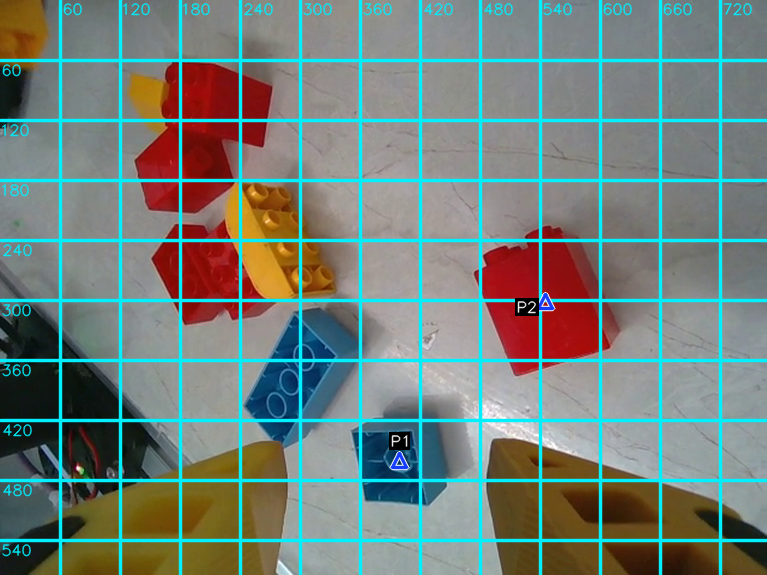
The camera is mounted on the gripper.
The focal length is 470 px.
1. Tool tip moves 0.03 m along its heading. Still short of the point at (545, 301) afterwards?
Yes.
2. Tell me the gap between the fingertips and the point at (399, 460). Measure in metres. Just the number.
0.121
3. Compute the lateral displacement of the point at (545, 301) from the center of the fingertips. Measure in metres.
0.052 to the right
